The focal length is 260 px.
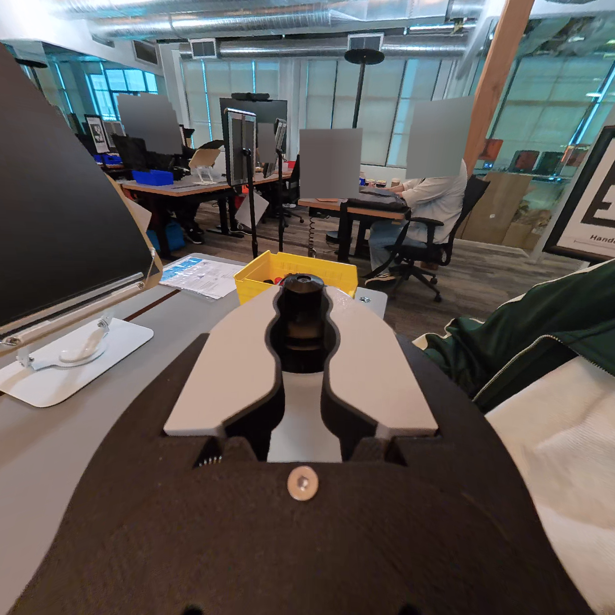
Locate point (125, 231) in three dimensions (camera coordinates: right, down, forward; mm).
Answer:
(-343, -144, 487)

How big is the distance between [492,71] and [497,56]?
0.093 meters

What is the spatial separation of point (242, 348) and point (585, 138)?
21.672 feet

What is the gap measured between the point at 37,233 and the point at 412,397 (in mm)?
551

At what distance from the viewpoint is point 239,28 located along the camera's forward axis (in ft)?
14.600

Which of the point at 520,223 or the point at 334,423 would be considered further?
the point at 520,223

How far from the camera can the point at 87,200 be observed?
17.57 inches

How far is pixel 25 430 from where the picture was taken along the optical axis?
38.7 centimetres

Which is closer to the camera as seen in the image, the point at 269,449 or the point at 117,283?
the point at 269,449

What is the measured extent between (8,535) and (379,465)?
0.474 m

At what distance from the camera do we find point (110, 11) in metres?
4.280

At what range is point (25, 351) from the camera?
0.434 metres

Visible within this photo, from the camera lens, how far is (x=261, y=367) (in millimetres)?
80

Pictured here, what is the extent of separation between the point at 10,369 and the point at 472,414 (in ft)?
2.366

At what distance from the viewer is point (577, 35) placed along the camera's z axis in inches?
145.85

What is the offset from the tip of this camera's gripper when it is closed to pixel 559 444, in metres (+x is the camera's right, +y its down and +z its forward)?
(0.266, 0.153, 0.127)

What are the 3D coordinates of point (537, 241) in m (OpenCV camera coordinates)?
(3.235, -0.921, 3.626)

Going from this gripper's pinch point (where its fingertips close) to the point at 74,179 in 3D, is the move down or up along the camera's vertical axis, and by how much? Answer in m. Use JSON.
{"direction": "up", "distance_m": 0.208}

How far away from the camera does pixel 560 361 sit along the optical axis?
32.6 cm

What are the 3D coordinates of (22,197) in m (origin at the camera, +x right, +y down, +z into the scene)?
(-0.420, -0.163, 0.381)

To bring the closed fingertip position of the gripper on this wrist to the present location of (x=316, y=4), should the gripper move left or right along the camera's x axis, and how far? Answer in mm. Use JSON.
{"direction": "right", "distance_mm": 144}

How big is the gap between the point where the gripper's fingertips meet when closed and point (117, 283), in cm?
47.2

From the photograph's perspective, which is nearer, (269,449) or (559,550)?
(559,550)

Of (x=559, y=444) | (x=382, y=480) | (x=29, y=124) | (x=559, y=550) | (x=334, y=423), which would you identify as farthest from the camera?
(x=29, y=124)

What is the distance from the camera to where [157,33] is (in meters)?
4.832

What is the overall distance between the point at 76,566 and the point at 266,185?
14.427 ft

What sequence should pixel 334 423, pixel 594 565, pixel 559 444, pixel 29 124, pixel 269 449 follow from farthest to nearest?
pixel 29 124 → pixel 269 449 → pixel 559 444 → pixel 594 565 → pixel 334 423
